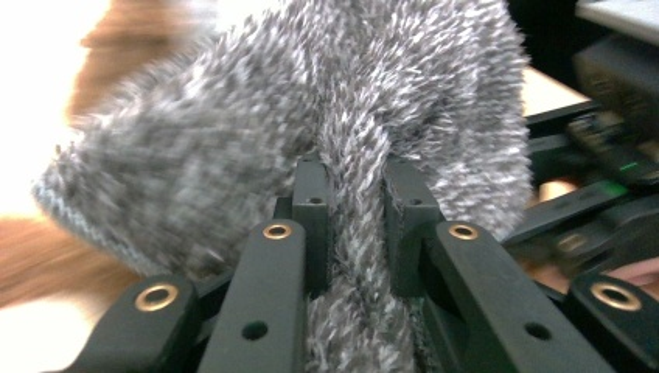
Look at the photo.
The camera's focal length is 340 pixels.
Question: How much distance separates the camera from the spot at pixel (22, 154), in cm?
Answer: around 21.6 cm

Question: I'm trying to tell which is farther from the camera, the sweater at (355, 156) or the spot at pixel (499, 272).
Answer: the sweater at (355, 156)

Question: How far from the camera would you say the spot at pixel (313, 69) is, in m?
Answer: around 0.102 m

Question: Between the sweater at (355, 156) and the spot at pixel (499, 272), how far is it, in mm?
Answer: around 47 mm

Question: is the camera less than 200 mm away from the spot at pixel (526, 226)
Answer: yes

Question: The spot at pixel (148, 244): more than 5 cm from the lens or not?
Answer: yes

